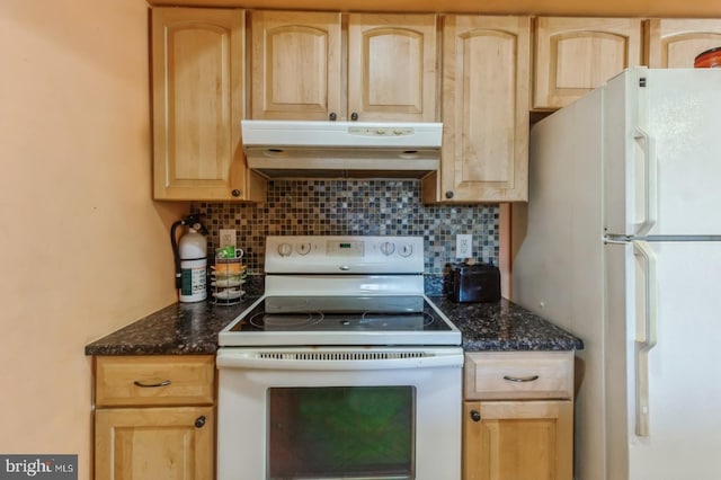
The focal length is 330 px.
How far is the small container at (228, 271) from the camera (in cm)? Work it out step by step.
Edges: (229, 245), (226, 304)
Physical size ≈ 27.4 cm
Size in pixels = √((229 − 226)² + (304 − 245)²) = 59 px
Distance from the camera = focal length × physical size / size in pixels = 330 × 27.4 / 59 = 153.3 cm
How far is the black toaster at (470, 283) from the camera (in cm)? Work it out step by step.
Edges: (446, 283), (500, 283)
Physical size ≈ 25.9 cm
Size in pixels = 500 − 446 = 54 px
Distance from the camera = focal length × physical size / size in pixels = 330 × 25.9 / 54 = 158.3 cm
